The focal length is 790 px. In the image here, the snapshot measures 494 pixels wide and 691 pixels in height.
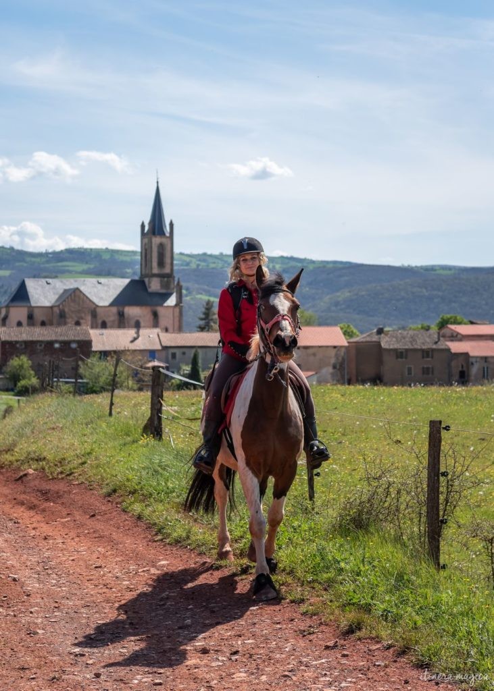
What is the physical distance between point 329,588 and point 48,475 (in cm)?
729

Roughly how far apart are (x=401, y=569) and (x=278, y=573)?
1211 mm

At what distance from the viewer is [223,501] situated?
8180mm

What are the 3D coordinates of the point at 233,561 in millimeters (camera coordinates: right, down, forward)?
(-131, 2100, 7703)

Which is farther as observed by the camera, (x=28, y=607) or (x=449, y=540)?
(x=449, y=540)

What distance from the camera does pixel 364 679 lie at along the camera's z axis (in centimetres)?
498

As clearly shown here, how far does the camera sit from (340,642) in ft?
18.4

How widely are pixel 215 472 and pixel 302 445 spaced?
1.41 m

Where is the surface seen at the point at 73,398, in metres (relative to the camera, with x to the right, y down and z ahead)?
(-4.57, 1.40, 20.86)

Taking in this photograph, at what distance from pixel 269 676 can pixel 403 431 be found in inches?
585

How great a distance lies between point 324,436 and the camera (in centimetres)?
1906

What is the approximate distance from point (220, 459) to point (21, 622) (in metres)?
2.50

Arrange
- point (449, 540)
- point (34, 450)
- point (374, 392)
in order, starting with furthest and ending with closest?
point (374, 392) > point (34, 450) > point (449, 540)

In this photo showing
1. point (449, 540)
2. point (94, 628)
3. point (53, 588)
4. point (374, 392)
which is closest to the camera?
point (94, 628)

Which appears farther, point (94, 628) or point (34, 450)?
point (34, 450)

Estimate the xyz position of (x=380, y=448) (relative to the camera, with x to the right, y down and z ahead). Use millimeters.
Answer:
(2841, 2188, 16812)

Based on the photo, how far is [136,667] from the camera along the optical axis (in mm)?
5281

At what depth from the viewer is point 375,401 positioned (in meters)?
26.2

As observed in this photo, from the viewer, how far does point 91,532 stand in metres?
9.45

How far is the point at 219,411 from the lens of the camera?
297 inches

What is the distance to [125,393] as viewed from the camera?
27.1 metres

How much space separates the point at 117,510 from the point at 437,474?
15.6 ft

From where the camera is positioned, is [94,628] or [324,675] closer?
[324,675]
